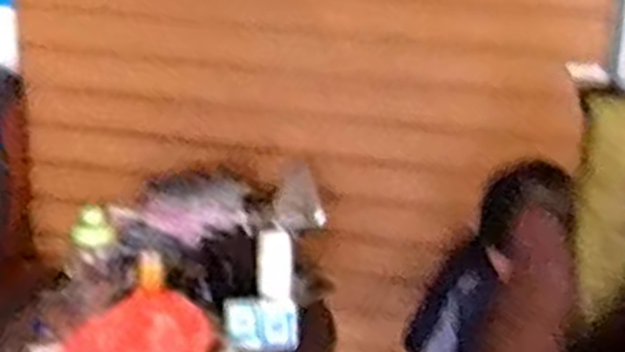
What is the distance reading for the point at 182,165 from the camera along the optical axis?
251.6cm

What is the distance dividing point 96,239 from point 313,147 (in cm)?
71.1

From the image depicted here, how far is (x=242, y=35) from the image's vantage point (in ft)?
7.895

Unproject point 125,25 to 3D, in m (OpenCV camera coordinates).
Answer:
(-0.489, -0.398, 2.480)

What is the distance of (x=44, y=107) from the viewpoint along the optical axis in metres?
2.566

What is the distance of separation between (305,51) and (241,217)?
1.491 ft

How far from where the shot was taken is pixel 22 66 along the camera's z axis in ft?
8.343

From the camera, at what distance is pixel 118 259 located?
2.285 meters

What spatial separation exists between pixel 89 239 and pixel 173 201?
0.536m

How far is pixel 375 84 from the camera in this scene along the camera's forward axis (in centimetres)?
230.5

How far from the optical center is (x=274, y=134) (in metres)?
2.457

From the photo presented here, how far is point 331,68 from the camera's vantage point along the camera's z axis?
2346mm

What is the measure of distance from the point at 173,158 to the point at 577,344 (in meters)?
2.323

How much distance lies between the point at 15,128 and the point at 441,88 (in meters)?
1.111

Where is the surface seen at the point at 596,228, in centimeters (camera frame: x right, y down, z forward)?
(8.1, 1.5, 25.5)

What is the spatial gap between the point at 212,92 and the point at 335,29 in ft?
1.300

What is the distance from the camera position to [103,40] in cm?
249.9

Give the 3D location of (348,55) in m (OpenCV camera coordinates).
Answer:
(0.092, -0.304, 2.316)
